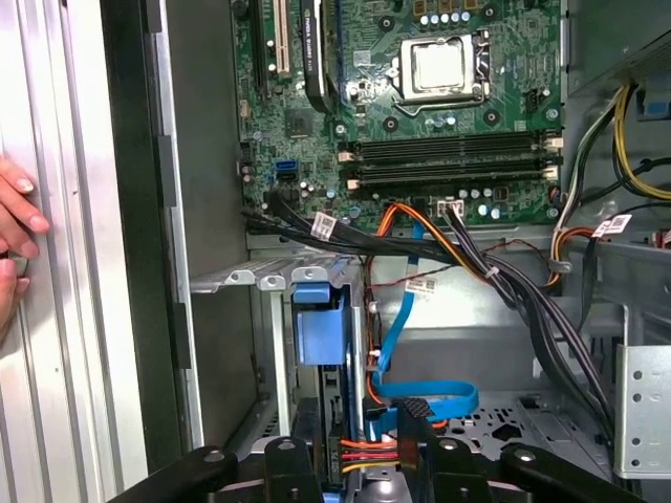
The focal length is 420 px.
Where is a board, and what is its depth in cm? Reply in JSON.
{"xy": [280, 126], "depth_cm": 33.0}
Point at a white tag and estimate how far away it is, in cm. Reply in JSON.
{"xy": [325, 224], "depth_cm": 26.1}
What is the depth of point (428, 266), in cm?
29.0
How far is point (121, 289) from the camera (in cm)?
38.3
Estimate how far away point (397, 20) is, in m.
0.312
